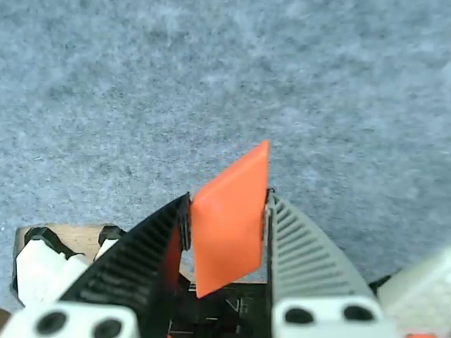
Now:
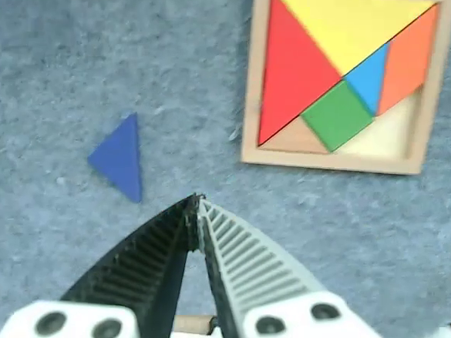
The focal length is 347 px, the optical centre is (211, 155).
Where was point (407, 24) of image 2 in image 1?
out of view
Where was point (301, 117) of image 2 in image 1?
out of view
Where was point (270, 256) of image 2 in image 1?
on the gripper
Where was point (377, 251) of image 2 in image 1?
[328, 117]
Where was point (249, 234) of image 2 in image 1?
on the gripper
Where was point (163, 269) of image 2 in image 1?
on the gripper
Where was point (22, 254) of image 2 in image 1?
out of view
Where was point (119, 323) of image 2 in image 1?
on the gripper
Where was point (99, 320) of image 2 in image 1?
on the gripper
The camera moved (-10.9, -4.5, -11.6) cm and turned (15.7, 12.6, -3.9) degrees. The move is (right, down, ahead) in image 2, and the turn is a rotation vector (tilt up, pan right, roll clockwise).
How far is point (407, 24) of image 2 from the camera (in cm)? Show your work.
Same point in image 1: out of view, so can't triangulate
Depth by eye ≈ 20.8 cm
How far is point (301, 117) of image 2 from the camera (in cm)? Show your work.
Same point in image 1: out of view, so can't triangulate
Depth by eye ≈ 22.2 cm
